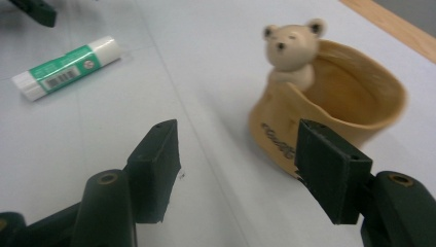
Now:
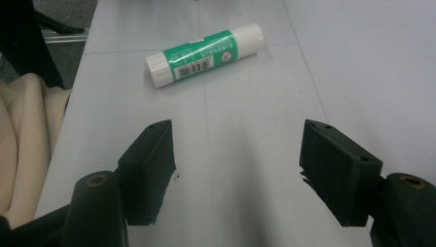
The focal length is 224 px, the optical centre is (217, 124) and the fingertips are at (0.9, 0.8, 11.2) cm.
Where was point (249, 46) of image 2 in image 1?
[107, 53]
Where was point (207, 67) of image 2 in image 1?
[74, 75]
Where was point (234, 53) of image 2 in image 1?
[95, 60]
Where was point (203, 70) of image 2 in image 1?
[73, 79]
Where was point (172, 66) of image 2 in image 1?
[39, 80]
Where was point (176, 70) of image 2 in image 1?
[43, 82]
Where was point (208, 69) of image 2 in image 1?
[78, 77]
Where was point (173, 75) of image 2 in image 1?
[42, 87]
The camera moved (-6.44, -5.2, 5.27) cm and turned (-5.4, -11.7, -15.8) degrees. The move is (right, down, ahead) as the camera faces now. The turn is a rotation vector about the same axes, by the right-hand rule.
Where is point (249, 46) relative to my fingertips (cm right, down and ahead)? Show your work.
Match in image 1: (107, 53)
Lens distortion: small
With the camera's turn undone = (107, 53) rotated by (5.4, 11.7, 15.8) degrees = (181, 14)
Shift in x = 181 - 249 = -68 px
Pixels from centre = 181 - 217 = -36 px
Depth = (focal length · move right - pixels from centre · move ahead) / shift = (224 · (-6.44) - (-36) · 5.27) / (-68) = (-1442.56 - (-189.72)) / (-68) = -1252.84 / (-68) = 18.4 cm
Right of the camera = (x - centre x) · depth / focal length = (249 - 217) · 18.4 / 224 = 2.6 cm
Down from the camera = (y - centre y) · depth / focal length = (46 - 124) · 18.4 / 224 = -6.4 cm
Offset = (right, down, depth) - fingertips = (2.6, -6.4, 18.4) - (0.9, 0.8, 11.2) = (1.7, -7.2, 7.2) cm
If I closed now, would that point be between the fingertips? no
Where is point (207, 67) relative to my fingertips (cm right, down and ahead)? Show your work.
Match in image 1: (74, 75)
Lens distortion: small
With the camera's turn undone = (74, 75) rotated by (5.4, 11.7, 15.8) degrees = (147, 29)
Shift in x = 147 - 207 = -60 px
Pixels from centre = 147 - 217 = -70 px
Depth = (focal length · move right - pixels from centre · move ahead) / shift = (224 · (-6.44) - (-70) · 5.27) / (-60) = (-1442.56 - (-368.9)) / (-60) = -1073.66 / (-60) = 17.9 cm
Right of the camera = (x - centre x) · depth / focal length = (207 - 217) · 17.9 / 224 = -0.8 cm
Down from the camera = (y - centre y) · depth / focal length = (67 - 124) · 17.9 / 224 = -4.6 cm
Offset = (right, down, depth) - fingertips = (-0.8, -4.6, 17.9) - (0.9, 0.8, 11.2) = (-1.7, -5.4, 6.7) cm
If I closed now, would that point be between the fingertips? no
